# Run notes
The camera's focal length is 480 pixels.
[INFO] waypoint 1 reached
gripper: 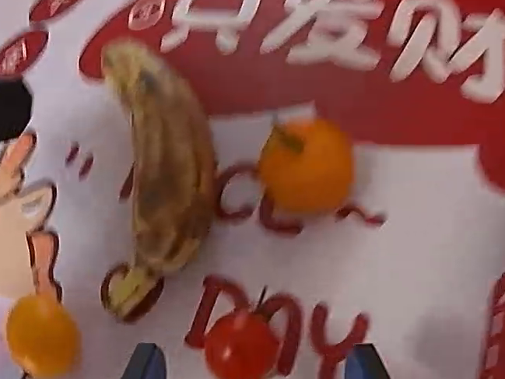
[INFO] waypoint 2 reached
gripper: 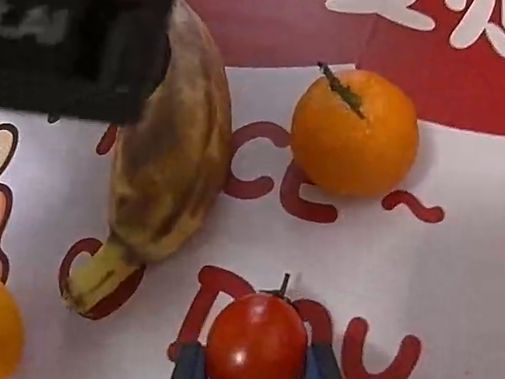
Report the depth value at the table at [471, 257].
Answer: 140 millimetres.
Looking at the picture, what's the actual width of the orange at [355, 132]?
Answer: 38 millimetres.
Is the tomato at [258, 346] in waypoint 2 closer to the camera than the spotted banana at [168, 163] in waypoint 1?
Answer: Yes.
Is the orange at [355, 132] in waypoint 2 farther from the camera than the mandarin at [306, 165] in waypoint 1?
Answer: No.
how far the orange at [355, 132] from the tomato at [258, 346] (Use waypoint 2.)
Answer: 63 millimetres.
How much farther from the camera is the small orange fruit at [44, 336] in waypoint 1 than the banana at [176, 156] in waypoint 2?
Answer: 44 millimetres.
